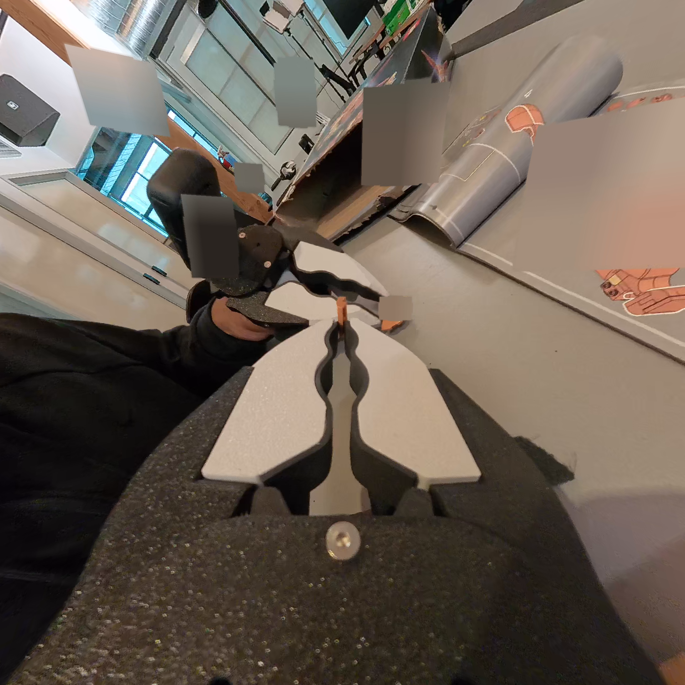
- What's the distance to point x=520, y=135 from the camera position (cm)? Number only.
= 17.9
- Kindly provide the distance between point x=399, y=246 and point x=253, y=210. I need it in cm. Number only.
= 285.5
- I'd like the distance from the camera to point x=253, y=210. I need it in cm. Number only.
= 273.4
